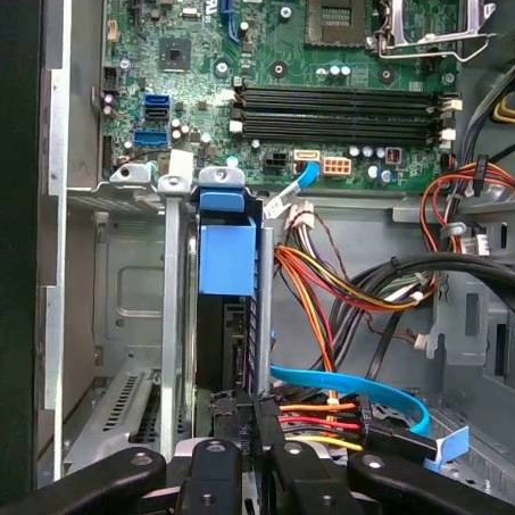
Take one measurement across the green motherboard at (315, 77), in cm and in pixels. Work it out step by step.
Actual size ≈ 24.7 cm
Opposite edges: (104, 71), (455, 82)
Size in the image = sqrt((455 - 104)^2 + (82 - 71)^2) = 351 px
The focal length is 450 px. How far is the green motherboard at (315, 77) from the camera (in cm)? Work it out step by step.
Distance = focal length * actual size / size in the image = 450 * 24.7 / 351 = 31.7 cm
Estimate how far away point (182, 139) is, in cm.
31.4
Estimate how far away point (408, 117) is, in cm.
31.5
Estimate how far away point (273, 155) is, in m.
0.31
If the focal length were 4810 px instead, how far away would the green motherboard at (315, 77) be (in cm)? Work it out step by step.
Distance = focal length * actual size / size in the image = 4810 * 24.7 / 351 = 338.5 cm
